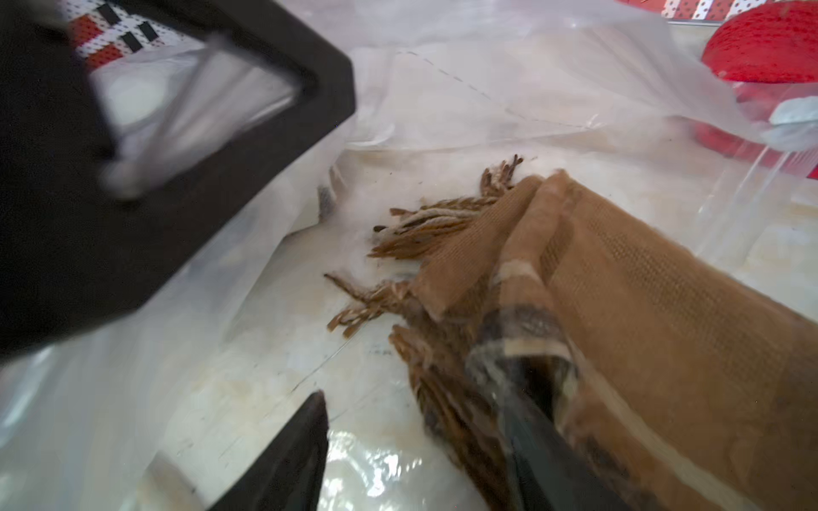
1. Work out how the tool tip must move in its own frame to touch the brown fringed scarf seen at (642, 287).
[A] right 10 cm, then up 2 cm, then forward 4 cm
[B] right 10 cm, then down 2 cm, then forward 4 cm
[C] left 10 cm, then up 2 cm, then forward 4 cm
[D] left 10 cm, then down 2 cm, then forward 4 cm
A
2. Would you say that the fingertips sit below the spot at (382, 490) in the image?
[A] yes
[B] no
B
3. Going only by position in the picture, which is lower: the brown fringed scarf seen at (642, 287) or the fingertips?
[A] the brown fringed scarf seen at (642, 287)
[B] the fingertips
B
